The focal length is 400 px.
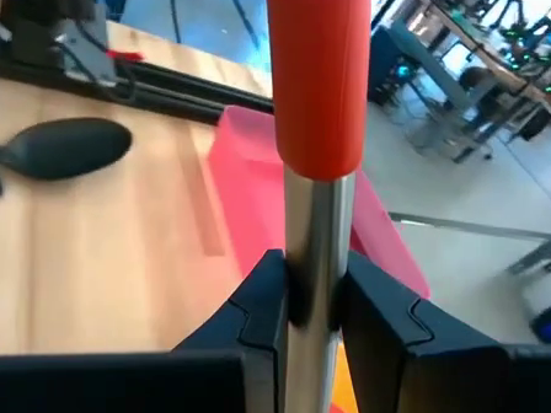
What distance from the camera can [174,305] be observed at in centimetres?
33.4

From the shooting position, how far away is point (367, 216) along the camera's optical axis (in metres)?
0.490

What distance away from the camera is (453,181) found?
324.1cm

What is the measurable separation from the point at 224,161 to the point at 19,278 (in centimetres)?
21.9

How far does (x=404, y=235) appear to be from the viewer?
2.305 m

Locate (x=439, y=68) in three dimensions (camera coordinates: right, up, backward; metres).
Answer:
(1.344, 1.131, -3.238)

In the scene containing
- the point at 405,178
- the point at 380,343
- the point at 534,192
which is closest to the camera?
the point at 380,343

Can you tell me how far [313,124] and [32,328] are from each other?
0.919 feet

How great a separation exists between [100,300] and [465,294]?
229.2 cm

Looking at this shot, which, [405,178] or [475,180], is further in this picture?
[475,180]

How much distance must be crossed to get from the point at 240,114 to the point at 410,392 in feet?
1.412

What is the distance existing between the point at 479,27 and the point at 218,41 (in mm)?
2234

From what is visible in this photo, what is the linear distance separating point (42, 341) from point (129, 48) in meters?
0.408

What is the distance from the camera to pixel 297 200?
80 millimetres

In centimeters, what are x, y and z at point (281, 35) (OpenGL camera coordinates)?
(0.1, 2.8, -6.5)

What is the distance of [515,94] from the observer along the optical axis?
3.091 metres

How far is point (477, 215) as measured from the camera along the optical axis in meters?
3.025

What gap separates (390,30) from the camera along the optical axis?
3.414 m

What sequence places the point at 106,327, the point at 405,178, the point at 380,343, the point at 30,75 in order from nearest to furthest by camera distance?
the point at 380,343, the point at 106,327, the point at 30,75, the point at 405,178

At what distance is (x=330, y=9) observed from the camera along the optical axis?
60 millimetres

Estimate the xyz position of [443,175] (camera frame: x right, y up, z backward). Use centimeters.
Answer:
(135.8, 25.4, -321.6)

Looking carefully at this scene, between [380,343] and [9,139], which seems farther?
[9,139]

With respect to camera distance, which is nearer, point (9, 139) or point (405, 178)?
point (9, 139)
